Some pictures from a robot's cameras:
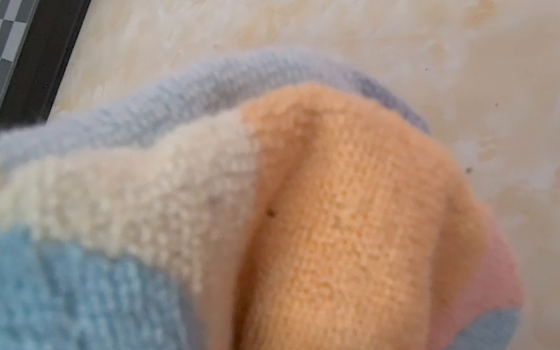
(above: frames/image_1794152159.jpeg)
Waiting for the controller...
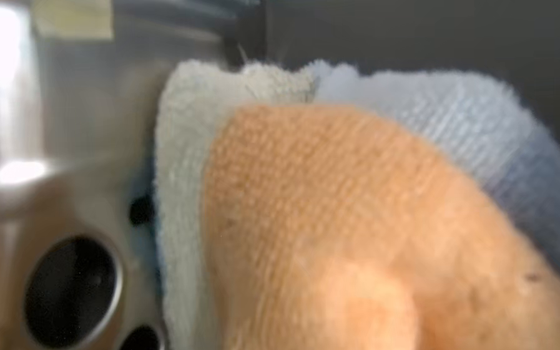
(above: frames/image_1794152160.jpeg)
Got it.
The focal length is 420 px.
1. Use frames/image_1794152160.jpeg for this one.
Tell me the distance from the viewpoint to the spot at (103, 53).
Around 0.070 m.
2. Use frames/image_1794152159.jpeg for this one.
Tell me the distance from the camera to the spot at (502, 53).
Around 0.161 m.
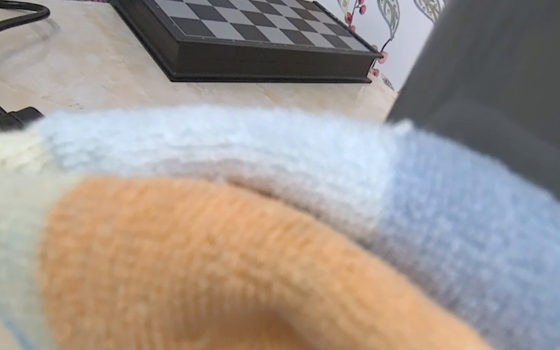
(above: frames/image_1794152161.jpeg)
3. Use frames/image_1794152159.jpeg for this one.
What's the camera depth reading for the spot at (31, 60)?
Around 0.402 m.
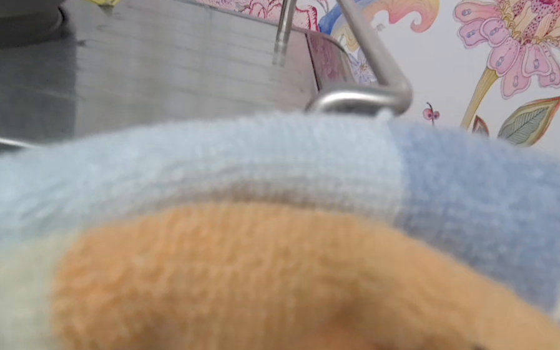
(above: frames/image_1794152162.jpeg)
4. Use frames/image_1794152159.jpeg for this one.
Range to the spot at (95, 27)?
Around 0.399 m.
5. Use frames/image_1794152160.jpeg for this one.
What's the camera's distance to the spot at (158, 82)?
Around 0.083 m.
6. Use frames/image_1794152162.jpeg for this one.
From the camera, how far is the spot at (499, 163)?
Around 0.064 m.
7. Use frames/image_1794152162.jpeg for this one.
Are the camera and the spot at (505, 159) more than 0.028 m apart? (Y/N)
Y.
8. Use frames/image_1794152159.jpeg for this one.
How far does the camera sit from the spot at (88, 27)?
Around 0.406 m.
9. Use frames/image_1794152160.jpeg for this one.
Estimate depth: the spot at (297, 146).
Around 0.068 m.
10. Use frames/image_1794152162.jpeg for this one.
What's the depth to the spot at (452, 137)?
Around 0.066 m.
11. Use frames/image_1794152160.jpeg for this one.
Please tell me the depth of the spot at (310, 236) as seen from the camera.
Around 0.064 m.
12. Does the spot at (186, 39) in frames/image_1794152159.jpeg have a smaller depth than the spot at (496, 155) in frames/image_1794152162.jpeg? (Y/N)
N.
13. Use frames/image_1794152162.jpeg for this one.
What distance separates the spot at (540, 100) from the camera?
Around 0.473 m.
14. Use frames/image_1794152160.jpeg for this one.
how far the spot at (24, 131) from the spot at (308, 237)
Around 0.041 m.
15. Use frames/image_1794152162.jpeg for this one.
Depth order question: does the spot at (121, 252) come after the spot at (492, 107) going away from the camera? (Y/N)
N.
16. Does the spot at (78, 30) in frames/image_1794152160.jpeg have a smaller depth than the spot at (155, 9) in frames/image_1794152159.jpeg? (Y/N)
Y.
